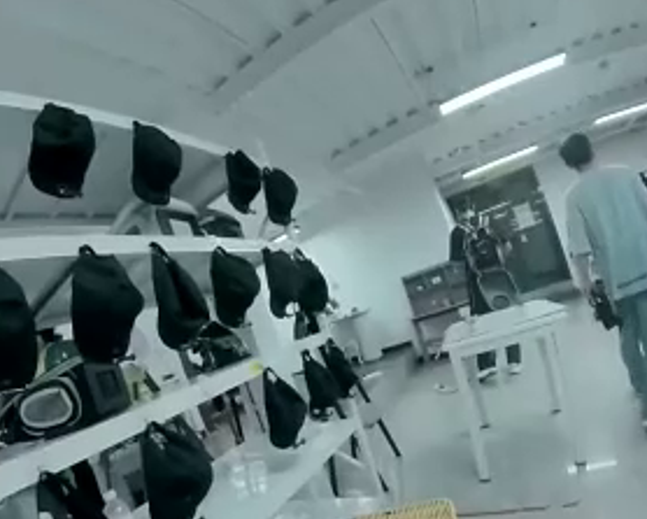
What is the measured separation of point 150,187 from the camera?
0.958 meters

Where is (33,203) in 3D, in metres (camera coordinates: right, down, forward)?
(-1.035, -0.271, 1.073)

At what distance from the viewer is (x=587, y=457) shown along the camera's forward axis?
138.9 centimetres

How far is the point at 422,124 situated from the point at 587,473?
140.36 inches

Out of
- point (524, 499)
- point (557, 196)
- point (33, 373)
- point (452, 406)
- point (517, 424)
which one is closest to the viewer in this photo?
point (33, 373)

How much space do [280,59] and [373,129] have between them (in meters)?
1.944

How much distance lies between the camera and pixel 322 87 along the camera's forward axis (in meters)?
2.995

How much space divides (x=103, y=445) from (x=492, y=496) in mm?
1712

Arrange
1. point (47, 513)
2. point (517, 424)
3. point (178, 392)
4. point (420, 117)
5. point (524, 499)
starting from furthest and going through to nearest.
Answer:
1. point (420, 117)
2. point (517, 424)
3. point (524, 499)
4. point (178, 392)
5. point (47, 513)

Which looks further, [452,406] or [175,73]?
[452,406]

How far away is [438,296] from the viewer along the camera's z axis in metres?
4.556

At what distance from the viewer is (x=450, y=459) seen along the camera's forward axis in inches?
73.71

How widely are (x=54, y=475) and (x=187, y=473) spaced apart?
258 millimetres

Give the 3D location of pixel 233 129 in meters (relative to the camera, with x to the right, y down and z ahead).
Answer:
(-0.723, -1.121, 2.960)

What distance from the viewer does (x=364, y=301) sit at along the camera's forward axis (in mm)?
4773

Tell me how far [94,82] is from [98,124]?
136.6 cm

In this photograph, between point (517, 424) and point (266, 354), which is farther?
point (517, 424)

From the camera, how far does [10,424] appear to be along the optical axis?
623mm

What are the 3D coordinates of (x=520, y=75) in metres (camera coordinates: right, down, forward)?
(1.648, -1.619, 2.838)

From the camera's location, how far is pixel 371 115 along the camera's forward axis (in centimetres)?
371.6

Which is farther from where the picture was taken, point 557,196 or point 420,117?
point 557,196

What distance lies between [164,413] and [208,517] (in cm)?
42.0

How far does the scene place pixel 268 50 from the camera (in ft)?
7.582
